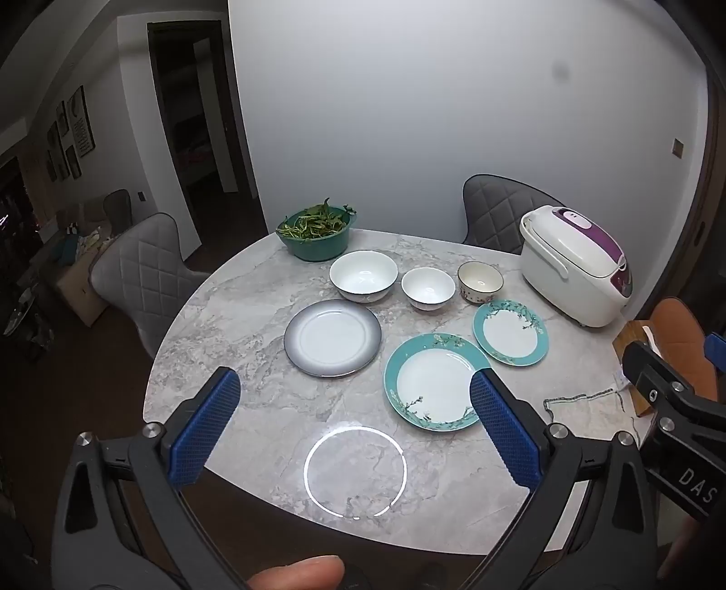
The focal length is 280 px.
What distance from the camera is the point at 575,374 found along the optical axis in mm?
430

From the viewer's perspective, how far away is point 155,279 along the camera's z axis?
89.2 centimetres

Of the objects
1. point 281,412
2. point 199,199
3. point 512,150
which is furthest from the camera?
point 199,199

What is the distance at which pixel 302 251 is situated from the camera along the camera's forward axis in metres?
0.717

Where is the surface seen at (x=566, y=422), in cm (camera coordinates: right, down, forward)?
(38.3, 23.7, 35.4)

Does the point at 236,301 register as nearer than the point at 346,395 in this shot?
No

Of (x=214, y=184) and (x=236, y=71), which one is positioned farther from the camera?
(x=214, y=184)

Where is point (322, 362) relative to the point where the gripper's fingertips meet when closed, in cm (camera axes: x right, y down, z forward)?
(-6.1, 9.8, 37.7)

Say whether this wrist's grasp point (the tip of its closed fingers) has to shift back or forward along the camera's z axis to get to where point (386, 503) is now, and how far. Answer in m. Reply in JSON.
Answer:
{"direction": "forward", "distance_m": 0.191}

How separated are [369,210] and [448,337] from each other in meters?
0.838

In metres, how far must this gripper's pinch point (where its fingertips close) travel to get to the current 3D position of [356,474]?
0.336

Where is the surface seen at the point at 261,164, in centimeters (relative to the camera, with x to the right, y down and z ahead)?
(-46.6, -63.0, 122.8)

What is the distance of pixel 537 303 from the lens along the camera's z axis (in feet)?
1.918

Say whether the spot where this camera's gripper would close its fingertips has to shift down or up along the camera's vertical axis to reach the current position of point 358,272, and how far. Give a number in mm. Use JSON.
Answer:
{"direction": "up", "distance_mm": 82}

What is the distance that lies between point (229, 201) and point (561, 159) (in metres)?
3.053

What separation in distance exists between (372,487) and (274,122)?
1.332 m

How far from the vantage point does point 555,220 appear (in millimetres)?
502

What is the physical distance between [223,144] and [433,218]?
2.559 metres

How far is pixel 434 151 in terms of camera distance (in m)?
0.936

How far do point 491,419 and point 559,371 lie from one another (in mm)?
528

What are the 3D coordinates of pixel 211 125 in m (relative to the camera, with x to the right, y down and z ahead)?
(-1.571, -1.819, 2.365)

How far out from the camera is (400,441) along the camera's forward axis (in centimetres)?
39.6

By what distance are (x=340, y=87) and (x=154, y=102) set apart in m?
1.547

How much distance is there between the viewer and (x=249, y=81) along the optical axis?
3.048 ft

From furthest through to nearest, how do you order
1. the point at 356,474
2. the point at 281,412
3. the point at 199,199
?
1. the point at 199,199
2. the point at 281,412
3. the point at 356,474

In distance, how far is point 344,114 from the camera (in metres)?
0.949

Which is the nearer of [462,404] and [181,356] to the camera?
[462,404]
